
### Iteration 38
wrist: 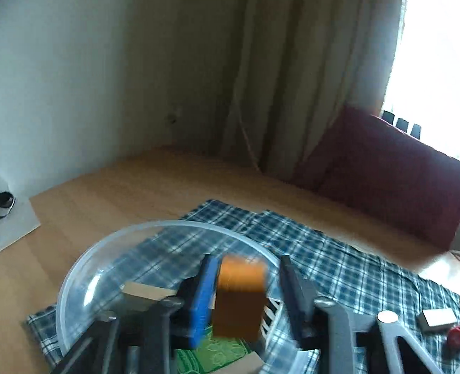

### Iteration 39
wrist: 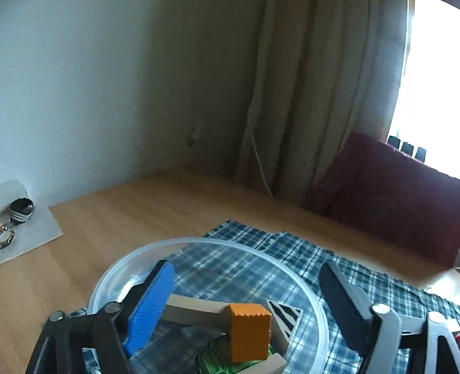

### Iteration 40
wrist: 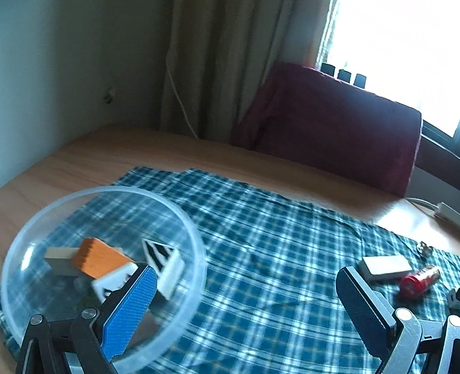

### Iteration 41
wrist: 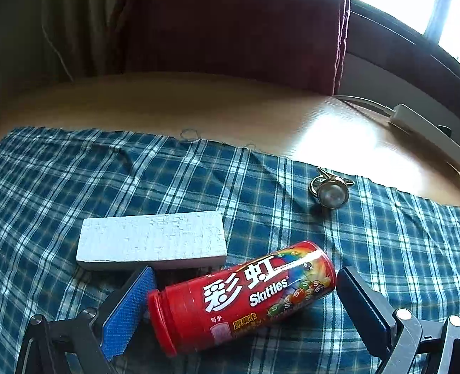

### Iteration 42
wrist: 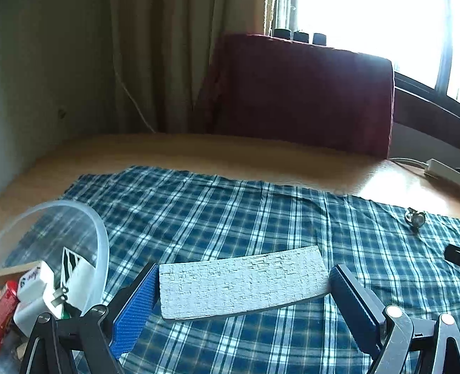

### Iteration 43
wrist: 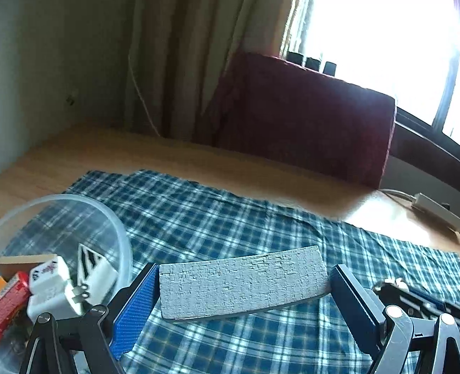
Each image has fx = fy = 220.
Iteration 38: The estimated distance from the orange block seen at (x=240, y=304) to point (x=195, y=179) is 14.9 in.
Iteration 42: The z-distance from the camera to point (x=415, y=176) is 13.6 in.
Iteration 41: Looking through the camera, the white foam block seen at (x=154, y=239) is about 4.4 in away.
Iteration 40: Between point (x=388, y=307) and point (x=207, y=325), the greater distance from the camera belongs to point (x=207, y=325).
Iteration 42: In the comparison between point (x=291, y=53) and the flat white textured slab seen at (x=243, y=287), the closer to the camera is the flat white textured slab seen at (x=243, y=287).
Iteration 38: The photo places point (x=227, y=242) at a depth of 9.8 in.
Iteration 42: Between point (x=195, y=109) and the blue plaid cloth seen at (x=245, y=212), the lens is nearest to the blue plaid cloth seen at (x=245, y=212).
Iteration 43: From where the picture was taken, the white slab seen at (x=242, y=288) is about 3.8 in away.
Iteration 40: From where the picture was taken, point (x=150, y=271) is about 3.9 in away.
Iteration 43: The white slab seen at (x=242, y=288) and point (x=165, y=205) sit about 8.4 in from each other.
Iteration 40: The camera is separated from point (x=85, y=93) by 17.8 in.
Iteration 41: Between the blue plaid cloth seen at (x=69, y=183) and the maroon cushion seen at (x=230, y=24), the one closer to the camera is the blue plaid cloth.
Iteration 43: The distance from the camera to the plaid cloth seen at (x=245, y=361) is 5.2 in.
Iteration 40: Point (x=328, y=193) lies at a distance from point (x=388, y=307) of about 13.9 in.
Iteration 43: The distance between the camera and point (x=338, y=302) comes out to 3.3 in.
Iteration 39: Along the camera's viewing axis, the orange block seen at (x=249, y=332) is 5.4 in out.
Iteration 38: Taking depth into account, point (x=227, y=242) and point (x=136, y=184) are 9.5 in apart.
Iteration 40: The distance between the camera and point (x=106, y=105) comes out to 21.3 in.
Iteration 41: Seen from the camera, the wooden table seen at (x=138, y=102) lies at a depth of 9.5 in.
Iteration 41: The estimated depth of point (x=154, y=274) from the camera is 4.1 in.
